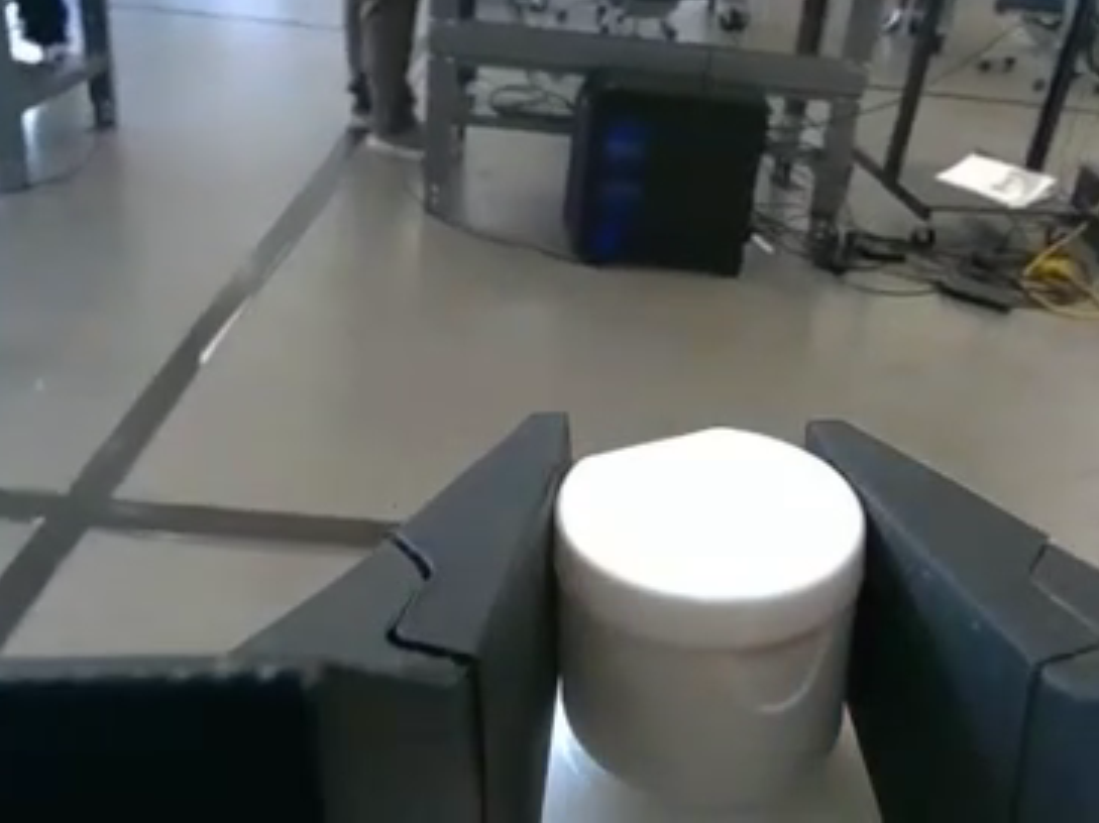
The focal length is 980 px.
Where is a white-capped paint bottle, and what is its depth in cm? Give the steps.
Position in the image: (706, 567)
Opposite edges: (558, 617), (852, 617)
Size in the image = 852 - 558 = 294 px
True size ≈ 2.5 cm
Depth = focal length × true size / size in the image = 980 × 2.5 / 294 = 8.3 cm
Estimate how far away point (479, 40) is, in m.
2.563
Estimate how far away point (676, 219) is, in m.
2.574
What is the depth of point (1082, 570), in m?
0.071
